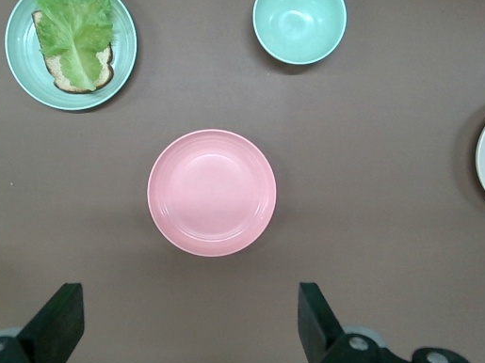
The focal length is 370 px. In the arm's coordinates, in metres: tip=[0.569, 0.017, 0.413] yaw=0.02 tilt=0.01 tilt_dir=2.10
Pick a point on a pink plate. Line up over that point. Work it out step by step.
Pink plate: at (210, 189)
Going straight down, the gripper lands at: (209, 171)
Gap right in the image ≈ 0.000 m
Gap up in the image ≈ -0.028 m
Image right, in the arm's axes = (cos(yaw), sin(yaw)) = (cos(0.02), sin(0.02)) = (1.000, 0.020)
Image up, in the arm's axes = (-sin(yaw), cos(yaw)) = (-0.020, 1.000)
Move = gap right × image right + gap up × image up = 0.000 × (1.000, 0.020) + (-0.028) × (-0.020, 1.000) = (0.001, -0.028) m
Target = tip + move = (0.569, 0.017) + (0.001, -0.028) = (0.570, -0.011) m
Length of the move = √(0.001² + (-0.028)²) = 0.028 m
Lined up already (within 0.02 m)? 0.028 ≥ 0.02, so no
